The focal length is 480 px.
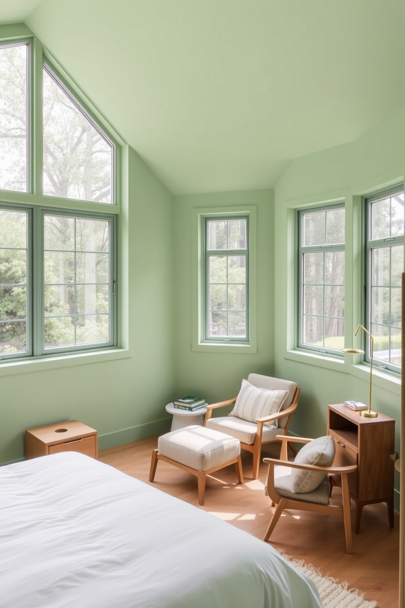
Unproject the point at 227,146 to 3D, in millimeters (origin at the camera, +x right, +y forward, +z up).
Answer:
(250, 4828, 1587)

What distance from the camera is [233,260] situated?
216 inches

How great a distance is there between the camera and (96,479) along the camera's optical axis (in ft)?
8.40

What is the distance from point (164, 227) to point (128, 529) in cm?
390

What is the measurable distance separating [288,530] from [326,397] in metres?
1.51

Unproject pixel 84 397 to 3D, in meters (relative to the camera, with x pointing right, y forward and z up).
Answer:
(-1.18, 4.78, -0.93)

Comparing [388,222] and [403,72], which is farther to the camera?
[388,222]

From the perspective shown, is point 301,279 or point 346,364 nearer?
point 346,364

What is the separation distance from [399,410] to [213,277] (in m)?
2.67

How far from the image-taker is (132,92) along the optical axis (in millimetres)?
4469

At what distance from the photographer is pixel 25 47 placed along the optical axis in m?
4.46

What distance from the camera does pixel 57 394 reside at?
4.57 meters

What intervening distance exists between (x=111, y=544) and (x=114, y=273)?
3543 millimetres

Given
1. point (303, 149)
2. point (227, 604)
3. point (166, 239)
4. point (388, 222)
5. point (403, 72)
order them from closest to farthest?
point (227, 604) → point (403, 72) → point (388, 222) → point (303, 149) → point (166, 239)

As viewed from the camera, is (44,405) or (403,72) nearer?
(403,72)

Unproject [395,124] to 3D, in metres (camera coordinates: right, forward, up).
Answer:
(1.43, 3.54, 1.33)

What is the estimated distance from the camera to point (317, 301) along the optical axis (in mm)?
4863

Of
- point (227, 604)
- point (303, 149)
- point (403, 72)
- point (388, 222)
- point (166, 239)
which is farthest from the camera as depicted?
point (166, 239)

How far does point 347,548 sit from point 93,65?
4.40 m

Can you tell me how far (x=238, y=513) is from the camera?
3604 mm

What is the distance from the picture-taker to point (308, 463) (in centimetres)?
312

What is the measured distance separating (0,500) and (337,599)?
6.10 ft

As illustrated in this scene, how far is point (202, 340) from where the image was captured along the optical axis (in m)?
5.60
